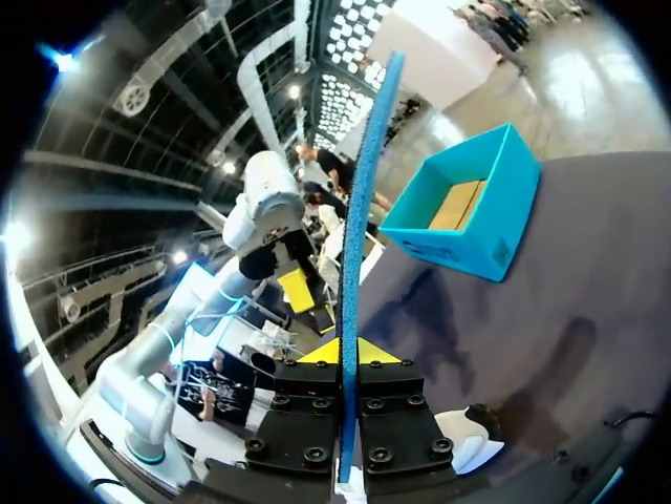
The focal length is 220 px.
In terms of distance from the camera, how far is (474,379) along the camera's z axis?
0.27m

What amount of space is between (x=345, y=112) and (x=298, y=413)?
7873 millimetres

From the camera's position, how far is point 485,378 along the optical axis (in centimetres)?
25.3

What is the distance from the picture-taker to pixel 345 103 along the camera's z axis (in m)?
6.02

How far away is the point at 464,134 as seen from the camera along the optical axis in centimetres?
283.7

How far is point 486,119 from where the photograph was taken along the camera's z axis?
2.43 metres

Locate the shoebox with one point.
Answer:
(467, 215)

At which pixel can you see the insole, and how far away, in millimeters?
(362, 210), 73 millimeters

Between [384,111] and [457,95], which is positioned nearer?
[384,111]

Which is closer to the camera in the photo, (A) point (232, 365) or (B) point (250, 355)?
(A) point (232, 365)

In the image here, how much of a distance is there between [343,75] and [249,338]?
7.72 meters

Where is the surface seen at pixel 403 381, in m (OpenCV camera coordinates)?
(0.020, 0.046, 0.072)

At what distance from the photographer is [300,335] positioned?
3913 millimetres

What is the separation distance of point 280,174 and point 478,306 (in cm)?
43.3

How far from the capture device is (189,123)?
3405 millimetres

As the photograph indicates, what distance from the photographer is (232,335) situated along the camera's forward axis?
10.600 feet

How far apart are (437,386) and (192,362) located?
1.94 m

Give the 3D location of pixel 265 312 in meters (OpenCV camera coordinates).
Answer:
(-1.765, 1.125, 4.284)

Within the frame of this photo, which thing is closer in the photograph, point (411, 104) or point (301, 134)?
point (411, 104)
